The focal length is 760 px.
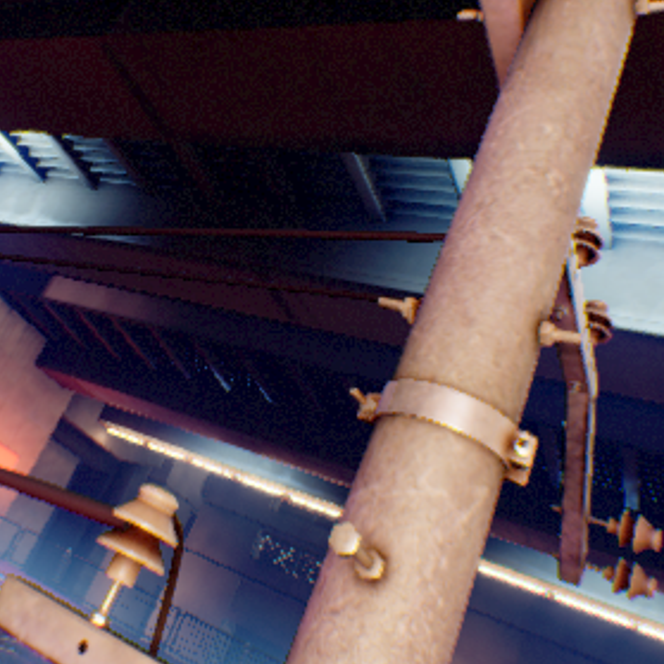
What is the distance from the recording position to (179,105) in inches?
398

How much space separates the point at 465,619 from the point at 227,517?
581 inches

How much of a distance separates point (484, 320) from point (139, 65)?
9.49 metres

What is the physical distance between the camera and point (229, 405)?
1024 inches

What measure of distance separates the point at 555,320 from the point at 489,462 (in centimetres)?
157

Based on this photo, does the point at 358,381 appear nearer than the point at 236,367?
Yes

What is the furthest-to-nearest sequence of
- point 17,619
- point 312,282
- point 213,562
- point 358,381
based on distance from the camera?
point 213,562 > point 358,381 > point 312,282 > point 17,619

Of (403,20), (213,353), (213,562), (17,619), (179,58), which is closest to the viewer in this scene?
(17,619)

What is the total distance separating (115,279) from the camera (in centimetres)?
1732

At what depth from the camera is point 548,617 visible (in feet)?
134

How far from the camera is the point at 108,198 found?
16.0 metres

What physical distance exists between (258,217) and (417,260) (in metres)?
3.36

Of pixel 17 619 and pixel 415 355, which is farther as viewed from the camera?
pixel 17 619

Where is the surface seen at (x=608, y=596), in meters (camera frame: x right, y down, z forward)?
(7.85, 7.56, 25.34)

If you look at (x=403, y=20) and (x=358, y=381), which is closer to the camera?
(x=403, y=20)

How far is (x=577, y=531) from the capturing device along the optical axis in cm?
353

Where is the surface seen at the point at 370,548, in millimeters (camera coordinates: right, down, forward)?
(41, 289, 1116)

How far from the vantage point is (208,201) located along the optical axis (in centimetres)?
1490

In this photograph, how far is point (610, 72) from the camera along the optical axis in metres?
1.53

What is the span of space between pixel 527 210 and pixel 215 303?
1512 centimetres

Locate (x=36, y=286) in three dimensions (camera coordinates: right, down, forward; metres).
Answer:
(-11.03, -1.73, 26.94)

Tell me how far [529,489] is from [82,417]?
20.0 metres

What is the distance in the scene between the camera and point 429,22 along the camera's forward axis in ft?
24.2
